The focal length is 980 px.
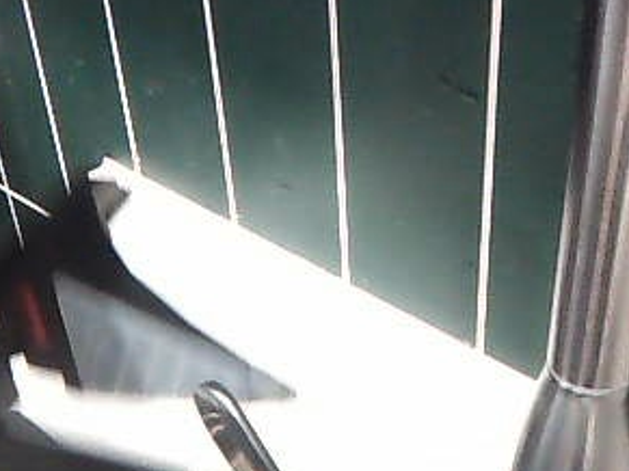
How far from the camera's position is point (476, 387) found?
39.2 cm

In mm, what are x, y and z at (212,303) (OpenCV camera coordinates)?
(-52, 35, 516)

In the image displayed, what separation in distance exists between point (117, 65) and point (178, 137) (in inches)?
1.94

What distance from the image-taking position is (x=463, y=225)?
379mm

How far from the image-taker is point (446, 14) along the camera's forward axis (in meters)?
0.35

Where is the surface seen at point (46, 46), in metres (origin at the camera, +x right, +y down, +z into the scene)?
(-0.141, -0.099, 0.560)

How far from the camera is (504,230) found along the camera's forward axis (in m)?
0.36

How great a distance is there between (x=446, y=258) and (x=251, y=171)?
11.8 cm

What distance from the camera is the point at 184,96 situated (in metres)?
0.49

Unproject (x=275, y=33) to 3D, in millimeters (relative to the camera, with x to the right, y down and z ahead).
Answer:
(-15, -82, 419)

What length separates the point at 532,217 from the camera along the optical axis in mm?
351

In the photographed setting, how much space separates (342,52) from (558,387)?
0.19 m

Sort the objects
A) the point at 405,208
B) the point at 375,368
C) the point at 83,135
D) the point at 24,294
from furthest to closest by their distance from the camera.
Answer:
the point at 83,135
the point at 375,368
the point at 405,208
the point at 24,294

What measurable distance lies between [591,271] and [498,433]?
17.8 cm

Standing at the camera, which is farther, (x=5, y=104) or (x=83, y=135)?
(x=5, y=104)

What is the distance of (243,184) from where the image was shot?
47.9 cm

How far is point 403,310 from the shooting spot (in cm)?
42.8

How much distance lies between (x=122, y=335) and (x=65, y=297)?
0.02 metres

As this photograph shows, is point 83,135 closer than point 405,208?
No

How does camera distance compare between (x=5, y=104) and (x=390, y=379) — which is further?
(x=5, y=104)

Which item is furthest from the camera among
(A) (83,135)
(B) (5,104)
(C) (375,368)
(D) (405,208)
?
(B) (5,104)

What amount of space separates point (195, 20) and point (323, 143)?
8.5 cm

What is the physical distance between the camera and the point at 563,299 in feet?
0.78
